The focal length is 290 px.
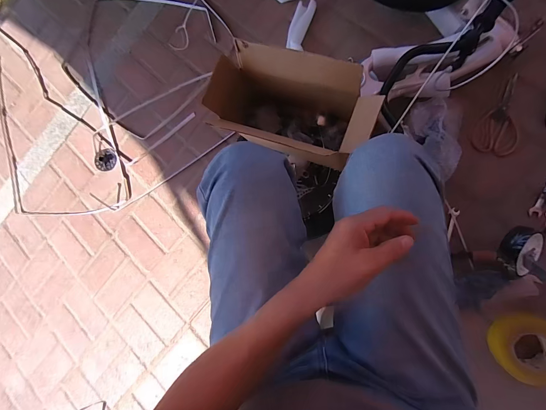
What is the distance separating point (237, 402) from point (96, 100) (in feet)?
3.568

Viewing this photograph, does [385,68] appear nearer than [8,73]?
Yes

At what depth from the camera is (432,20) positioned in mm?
754

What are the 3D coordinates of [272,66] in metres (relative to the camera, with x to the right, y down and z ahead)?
(0.001, -0.263, 0.554)

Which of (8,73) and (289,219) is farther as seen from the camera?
(8,73)

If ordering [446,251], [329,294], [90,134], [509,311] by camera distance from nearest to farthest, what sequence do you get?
[329,294]
[446,251]
[509,311]
[90,134]

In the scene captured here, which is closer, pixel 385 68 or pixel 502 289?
pixel 502 289

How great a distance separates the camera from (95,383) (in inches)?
37.49

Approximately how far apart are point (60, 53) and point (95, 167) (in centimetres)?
44.3

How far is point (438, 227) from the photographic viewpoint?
0.353 meters

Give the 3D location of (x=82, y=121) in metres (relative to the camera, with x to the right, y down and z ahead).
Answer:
(-0.659, -0.290, 1.039)

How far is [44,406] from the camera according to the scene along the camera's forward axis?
40.18 inches

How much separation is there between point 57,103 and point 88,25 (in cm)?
29.6

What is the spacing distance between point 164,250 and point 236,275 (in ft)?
2.092

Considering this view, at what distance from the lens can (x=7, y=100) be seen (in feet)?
3.619

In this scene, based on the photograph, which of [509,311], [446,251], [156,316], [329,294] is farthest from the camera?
[156,316]

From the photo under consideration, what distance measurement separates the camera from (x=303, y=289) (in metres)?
0.275

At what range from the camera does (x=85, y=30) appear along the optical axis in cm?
105.9

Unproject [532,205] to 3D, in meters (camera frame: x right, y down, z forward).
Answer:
(0.632, 0.000, 0.678)

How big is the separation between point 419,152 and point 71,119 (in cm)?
114.9

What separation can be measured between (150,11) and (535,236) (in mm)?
1264

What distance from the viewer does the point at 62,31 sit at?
42.43 inches

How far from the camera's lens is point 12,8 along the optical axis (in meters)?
1.153
